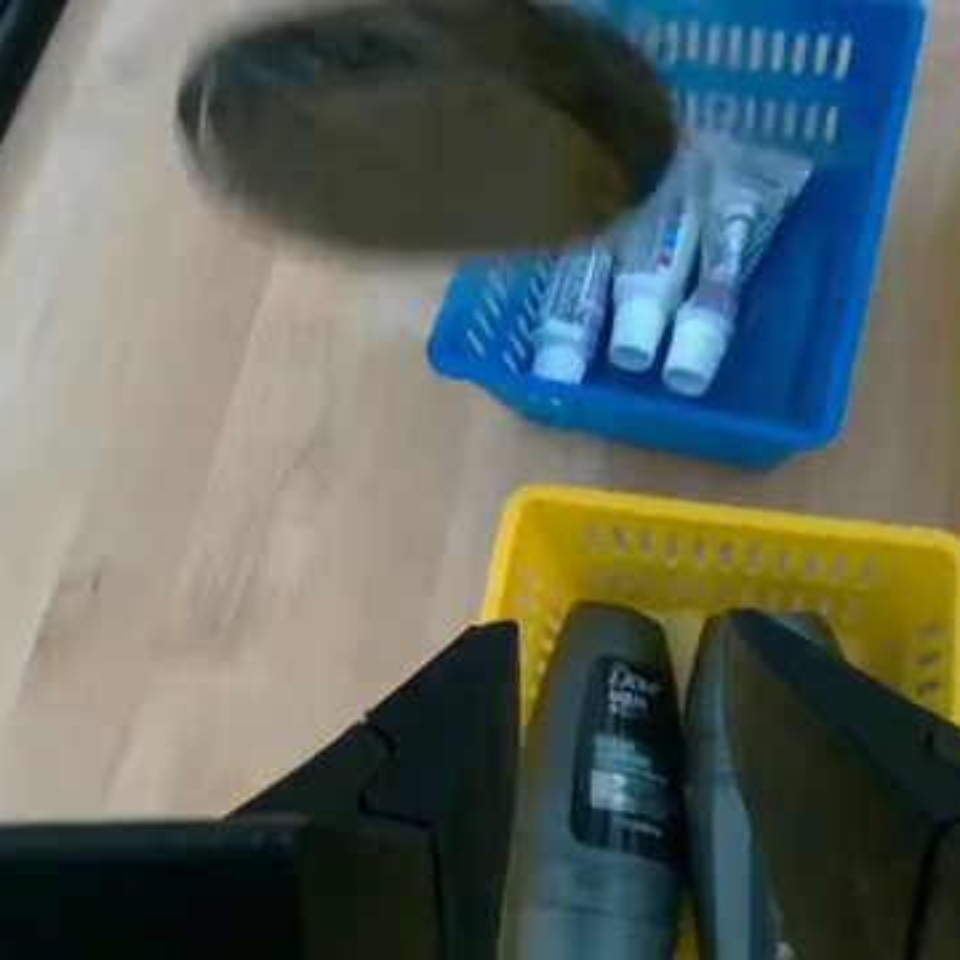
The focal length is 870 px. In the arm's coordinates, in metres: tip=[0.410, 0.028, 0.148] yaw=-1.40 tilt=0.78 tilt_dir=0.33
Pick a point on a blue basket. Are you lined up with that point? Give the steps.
Blue basket: at (790, 76)
Going straight down, the gripper lands at: (648, 757)
Gap right in the picture ~ 0.059 m
Gap up in the picture ~ 0.216 m
Picture right, in the arm's axes = (cos(yaw), sin(yaw)) = (cos(-1.40), sin(-1.40)) = (0.170, -0.985)
Picture up, in the arm's axes = (-sin(yaw), cos(yaw)) = (0.985, 0.170)
Move = gap right * picture right + gap up * picture up = 0.059 * (0.170, -0.985) + 0.216 * (0.985, 0.170) = (0.223, -0.021) m
Target = tip + move = (0.410, 0.028) + (0.223, -0.021) = (0.633, 0.007) m
Distance to move = sqrt(0.223**2 + (-0.021)**2) = 0.224 m
Lined up (within 0.02 m)? 0.224 >= 0.02, so no
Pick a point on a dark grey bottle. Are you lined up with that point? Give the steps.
Dark grey bottle: at (596, 838)
Going straight down, the gripper lands at: (648, 757)
Gap right in the picture ~ -0.012 m
Gap up in the picture ~ -0.019 m
Picture right, in the arm's axes = (cos(yaw), sin(yaw)) = (cos(-1.40), sin(-1.40)) = (0.170, -0.985)
Picture up, in the arm's axes = (-sin(yaw), cos(yaw)) = (0.985, 0.170)
Move = gap right * picture right + gap up * picture up = -0.012 * (0.170, -0.985) + (-0.019) * (0.985, 0.170) = (-0.021, 0.009) m
Target = tip + move = (0.410, 0.028) + (-0.021, 0.009) = (0.389, 0.037) m
Distance to move = sqrt((-0.021)**2 + 0.009**2) = 0.023 m
Lined up (within 0.02 m)? 0.023 >= 0.02, so no
